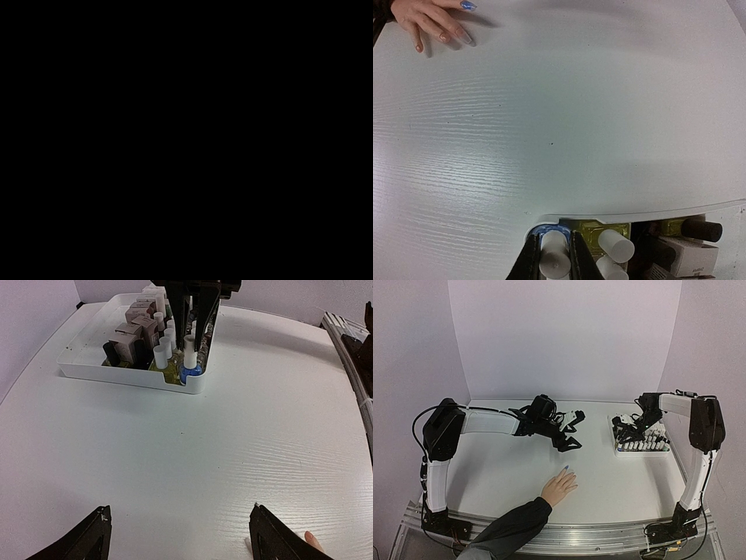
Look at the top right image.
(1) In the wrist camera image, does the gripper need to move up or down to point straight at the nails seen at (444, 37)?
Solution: Up in the wrist-cam view.
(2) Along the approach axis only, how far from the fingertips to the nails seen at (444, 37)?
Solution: Roughly 16.2 cm ahead of the tips.
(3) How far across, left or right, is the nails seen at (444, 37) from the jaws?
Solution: Approximately 12.6 cm left.
